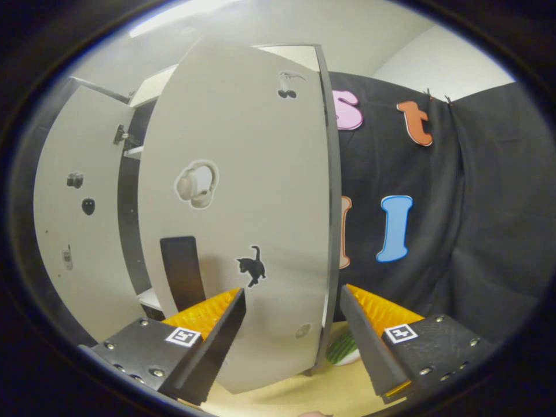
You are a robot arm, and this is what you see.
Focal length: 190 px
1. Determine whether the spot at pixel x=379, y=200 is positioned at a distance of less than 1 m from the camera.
Yes.
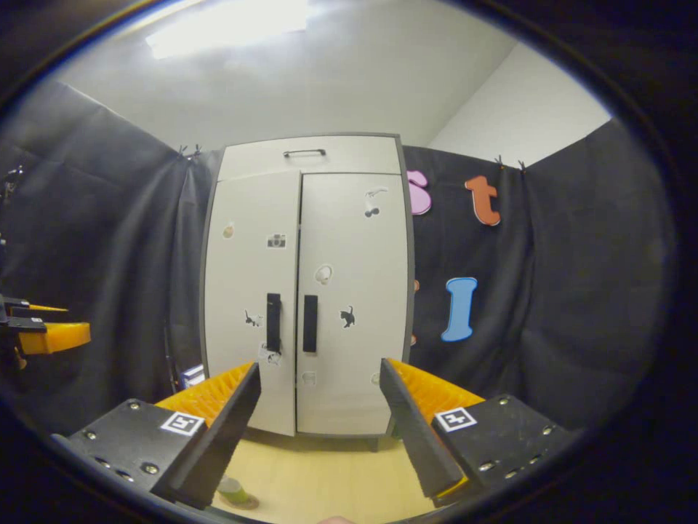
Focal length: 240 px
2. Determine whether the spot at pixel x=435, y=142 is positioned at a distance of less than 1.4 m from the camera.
No.
